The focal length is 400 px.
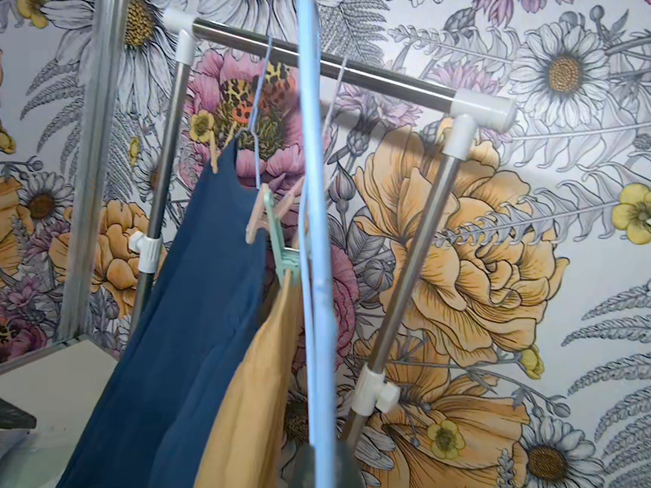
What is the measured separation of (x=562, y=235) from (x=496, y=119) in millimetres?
275

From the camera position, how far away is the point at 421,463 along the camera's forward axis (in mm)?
684

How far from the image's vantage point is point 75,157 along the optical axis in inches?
32.16

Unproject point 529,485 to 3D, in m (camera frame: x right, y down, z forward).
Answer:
(0.311, 0.342, 0.618)

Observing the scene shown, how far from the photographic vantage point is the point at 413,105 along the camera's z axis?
60.5cm

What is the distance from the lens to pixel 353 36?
0.623m

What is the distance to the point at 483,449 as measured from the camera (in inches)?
25.10

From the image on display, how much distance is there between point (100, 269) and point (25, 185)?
0.783 feet

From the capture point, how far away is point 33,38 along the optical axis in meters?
0.671

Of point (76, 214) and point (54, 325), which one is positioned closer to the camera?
point (76, 214)

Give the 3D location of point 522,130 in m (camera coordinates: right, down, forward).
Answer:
(0.274, -0.147, 0.552)

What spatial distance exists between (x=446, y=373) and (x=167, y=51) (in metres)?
0.747

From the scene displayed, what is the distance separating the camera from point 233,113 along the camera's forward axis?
2.398 ft

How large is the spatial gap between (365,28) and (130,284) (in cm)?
70.2

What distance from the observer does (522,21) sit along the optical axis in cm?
53.3

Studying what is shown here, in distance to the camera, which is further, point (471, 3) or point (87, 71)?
point (87, 71)

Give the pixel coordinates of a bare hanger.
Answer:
(306, 106)
